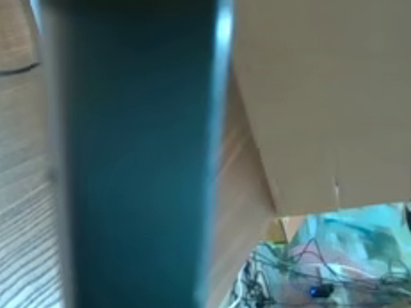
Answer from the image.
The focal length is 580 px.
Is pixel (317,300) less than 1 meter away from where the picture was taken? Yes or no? No.
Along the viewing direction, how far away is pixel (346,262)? Maybe 2.550 meters.
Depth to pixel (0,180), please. 0.483 meters or so.
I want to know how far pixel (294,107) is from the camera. The depth is 0.931 meters.
